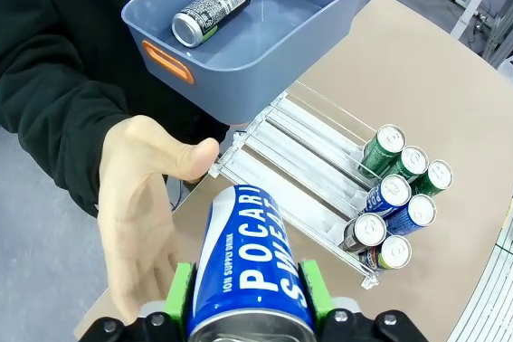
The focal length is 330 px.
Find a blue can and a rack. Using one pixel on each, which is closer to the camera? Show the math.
Blue can: at (251, 336), depth: about 11.1 cm
Rack: at (299, 151), depth: about 64.5 cm
Compare the depths: 11.1 < 64.5
Closer to the camera: blue can
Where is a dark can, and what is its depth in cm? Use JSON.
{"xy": [210, 11], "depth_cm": 37.8}
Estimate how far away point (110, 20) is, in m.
0.429
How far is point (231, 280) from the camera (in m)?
0.122
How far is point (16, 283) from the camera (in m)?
1.377
